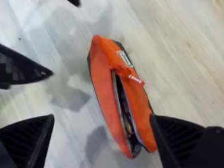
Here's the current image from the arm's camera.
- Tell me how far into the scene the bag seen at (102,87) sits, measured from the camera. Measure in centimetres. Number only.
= 37.0
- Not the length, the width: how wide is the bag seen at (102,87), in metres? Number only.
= 0.085
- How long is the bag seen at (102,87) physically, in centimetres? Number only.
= 21.8
